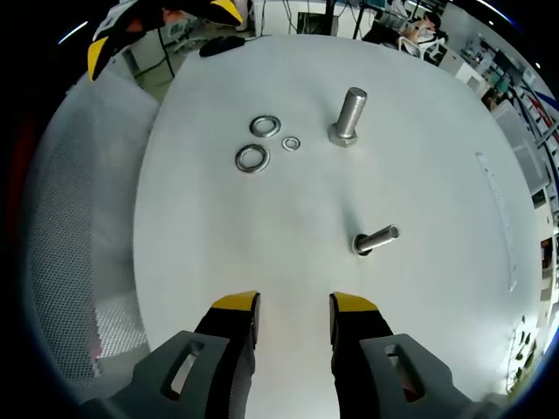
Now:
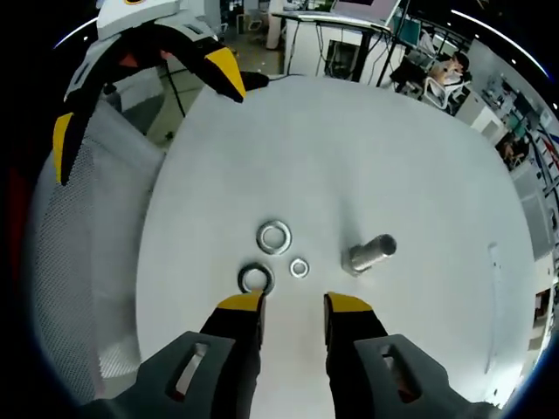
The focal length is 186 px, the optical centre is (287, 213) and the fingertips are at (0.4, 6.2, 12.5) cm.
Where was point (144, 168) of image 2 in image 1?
[141, 115]
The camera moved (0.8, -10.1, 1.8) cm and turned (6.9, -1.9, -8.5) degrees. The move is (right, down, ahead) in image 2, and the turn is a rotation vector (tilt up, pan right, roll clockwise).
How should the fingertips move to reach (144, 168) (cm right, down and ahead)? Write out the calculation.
Same point in image 1: (141, 115)
Lens distortion: too large to triangulate
Estimated depth ≈ 21.0 cm
Right of the camera ≈ -21.4 cm
Down from the camera ≈ -6.7 cm
Offset = (right, down, depth) − fingertips = (-21.4, -6.7, 21.0) − (0.4, 6.2, 12.5) = (-21.8, -12.9, 8.5) cm
Between the fingers? no
